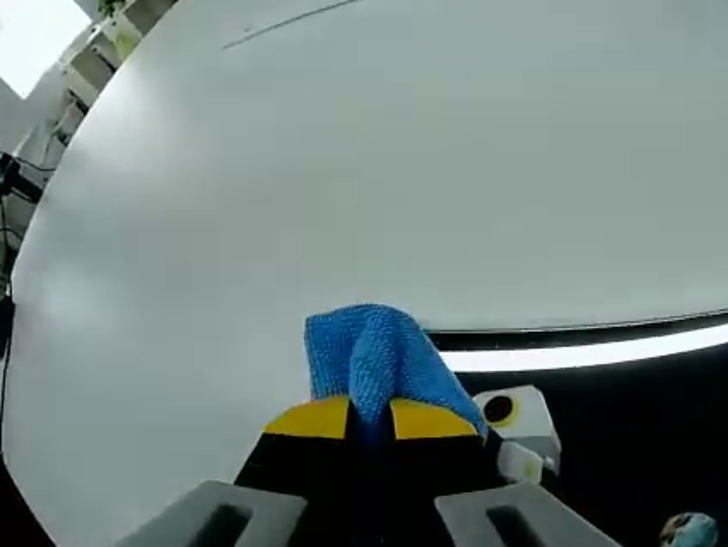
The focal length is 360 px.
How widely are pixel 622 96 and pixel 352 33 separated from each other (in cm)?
21.5

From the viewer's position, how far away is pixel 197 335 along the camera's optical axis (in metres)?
0.19

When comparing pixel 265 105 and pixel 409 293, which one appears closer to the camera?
pixel 409 293

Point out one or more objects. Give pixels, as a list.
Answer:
- bright window (16, 28)

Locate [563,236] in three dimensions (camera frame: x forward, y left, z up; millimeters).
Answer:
(137, -85, 14)

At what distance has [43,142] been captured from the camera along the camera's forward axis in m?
2.45

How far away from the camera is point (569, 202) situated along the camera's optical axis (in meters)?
0.14

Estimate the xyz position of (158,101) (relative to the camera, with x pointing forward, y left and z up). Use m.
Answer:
(0.352, 0.253, 0.206)

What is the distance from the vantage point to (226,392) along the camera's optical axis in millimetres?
167

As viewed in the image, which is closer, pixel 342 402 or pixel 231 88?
pixel 342 402

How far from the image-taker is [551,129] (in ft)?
0.51

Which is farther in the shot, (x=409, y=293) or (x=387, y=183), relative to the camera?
(x=387, y=183)

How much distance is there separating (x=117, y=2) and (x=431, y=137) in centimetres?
390.4

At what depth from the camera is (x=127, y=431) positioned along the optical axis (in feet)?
0.59

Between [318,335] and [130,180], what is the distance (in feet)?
0.96

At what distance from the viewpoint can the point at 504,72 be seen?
18.1 centimetres

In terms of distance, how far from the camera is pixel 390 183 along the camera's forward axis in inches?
7.08

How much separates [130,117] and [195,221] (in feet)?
1.00
